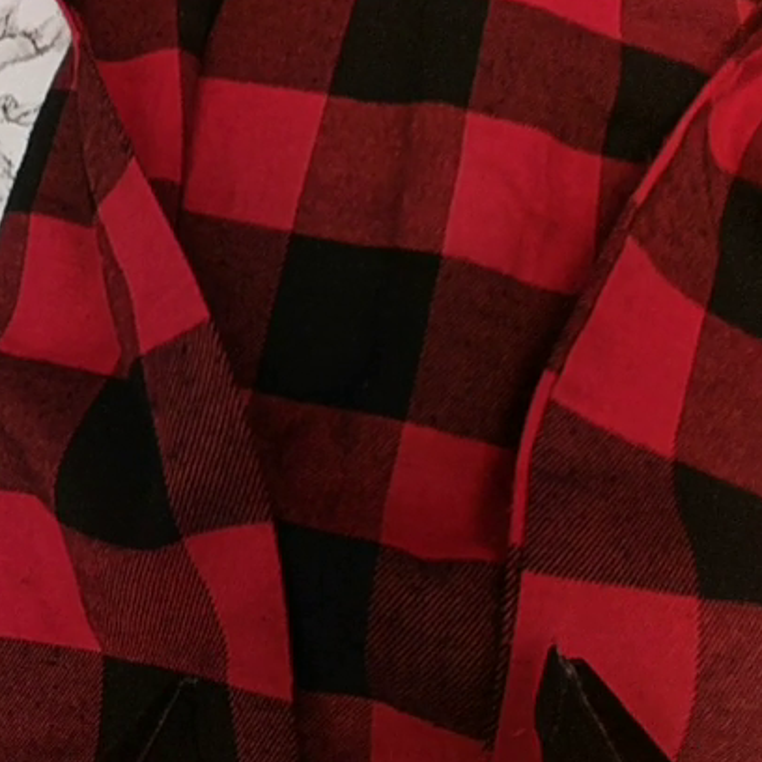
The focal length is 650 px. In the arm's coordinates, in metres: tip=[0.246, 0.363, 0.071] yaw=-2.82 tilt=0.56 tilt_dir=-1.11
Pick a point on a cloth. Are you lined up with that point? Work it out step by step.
Cloth: at (449, 316)
Spot straight below the gripper: (368, 662)
Offset right in the image ~ 0.018 m
Offset up in the image ~ 0.073 m
Image right, in the arm's axes = (cos(yaw), sin(yaw)) = (cos(-2.82), sin(-2.82)) = (-0.949, -0.316)
Image up, in the arm's axes = (-sin(yaw), cos(yaw)) = (0.316, -0.949)
Move = offset right * image right + offset up * image up = 0.018 * (-0.949, -0.316) + 0.073 * (0.316, -0.949) = (0.006, -0.075) m
Target = tip + move = (0.246, 0.363) + (0.006, -0.075) = (0.252, 0.288) m
Length of the move = sqrt(0.006**2 + (-0.075)**2) = 0.075 m
Lined up (within 0.02 m)? 0.075 >= 0.02, so no
